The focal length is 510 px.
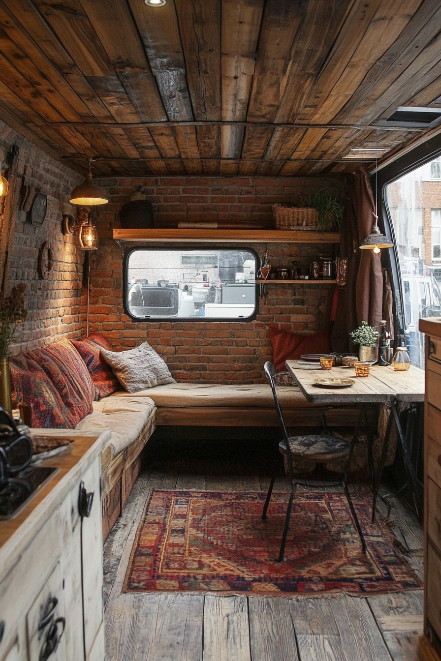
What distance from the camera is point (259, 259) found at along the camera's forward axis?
5.07 meters

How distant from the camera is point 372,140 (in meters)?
3.66

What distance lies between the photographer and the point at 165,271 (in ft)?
16.7

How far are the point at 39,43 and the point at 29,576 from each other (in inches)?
84.2

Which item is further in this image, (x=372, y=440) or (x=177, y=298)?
(x=177, y=298)

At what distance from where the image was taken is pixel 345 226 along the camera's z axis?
473cm

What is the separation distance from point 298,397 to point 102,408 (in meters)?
1.60

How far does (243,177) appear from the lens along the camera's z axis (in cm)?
499

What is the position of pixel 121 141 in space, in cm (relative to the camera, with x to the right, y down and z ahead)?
(-72, -138, 372)

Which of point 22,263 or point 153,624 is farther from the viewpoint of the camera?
point 22,263

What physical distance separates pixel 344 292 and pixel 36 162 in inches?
112

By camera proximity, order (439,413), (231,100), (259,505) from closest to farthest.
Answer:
1. (439,413)
2. (231,100)
3. (259,505)

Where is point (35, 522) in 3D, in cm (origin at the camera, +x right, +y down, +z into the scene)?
(-39, 41, 109)

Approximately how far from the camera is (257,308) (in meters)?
5.06

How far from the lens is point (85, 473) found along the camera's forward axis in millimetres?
1547

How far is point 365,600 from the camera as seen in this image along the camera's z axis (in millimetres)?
2484

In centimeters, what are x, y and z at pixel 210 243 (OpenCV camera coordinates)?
(-10, -87, 507)

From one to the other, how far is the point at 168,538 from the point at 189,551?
0.65ft

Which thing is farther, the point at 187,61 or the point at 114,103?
the point at 114,103

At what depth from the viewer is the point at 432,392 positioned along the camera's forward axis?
212 cm

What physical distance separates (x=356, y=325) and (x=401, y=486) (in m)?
1.39

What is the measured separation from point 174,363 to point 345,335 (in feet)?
5.50

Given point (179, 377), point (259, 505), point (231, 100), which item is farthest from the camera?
point (179, 377)
